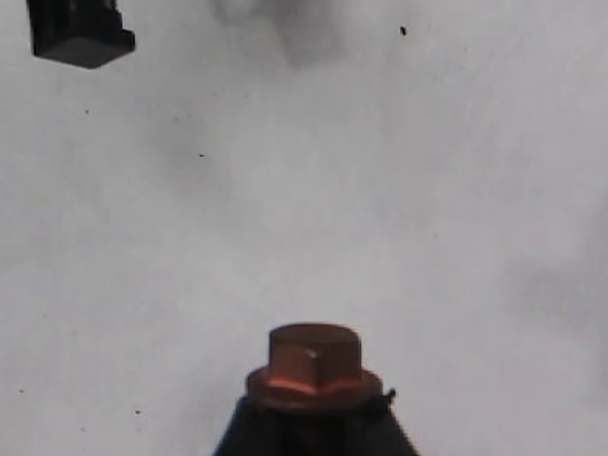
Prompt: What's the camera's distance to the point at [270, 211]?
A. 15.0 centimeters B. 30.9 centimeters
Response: B

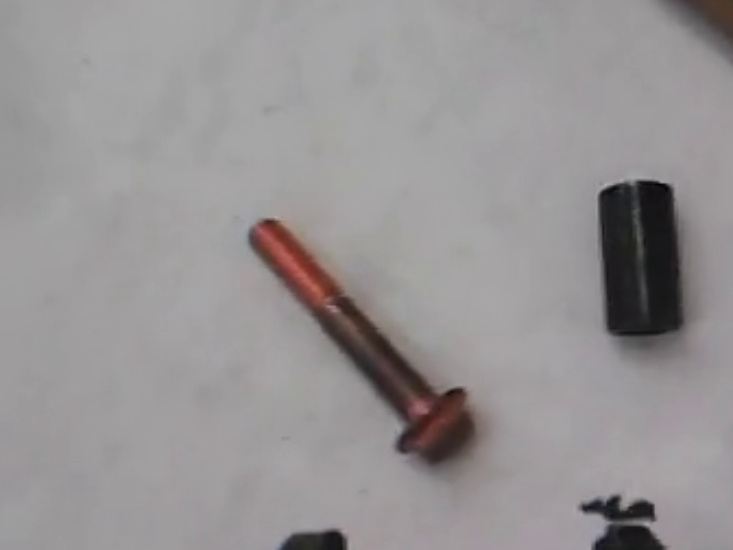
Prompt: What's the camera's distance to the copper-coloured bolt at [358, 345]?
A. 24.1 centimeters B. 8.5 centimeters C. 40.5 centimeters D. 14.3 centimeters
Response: A

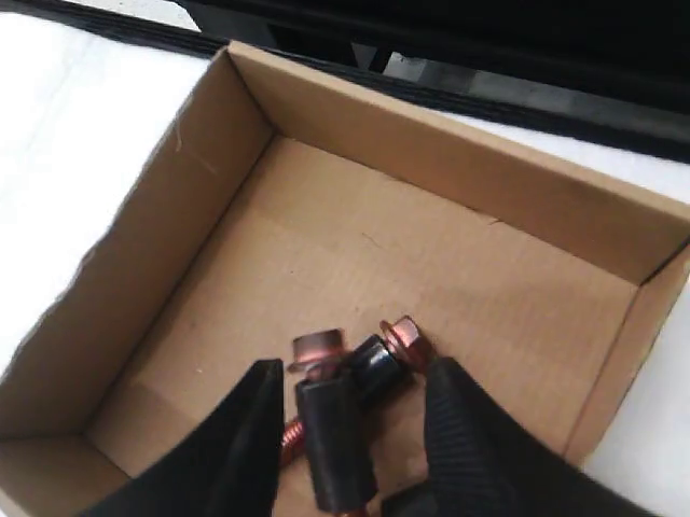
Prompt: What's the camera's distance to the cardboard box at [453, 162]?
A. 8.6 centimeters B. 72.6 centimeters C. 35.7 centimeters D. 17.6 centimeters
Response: D

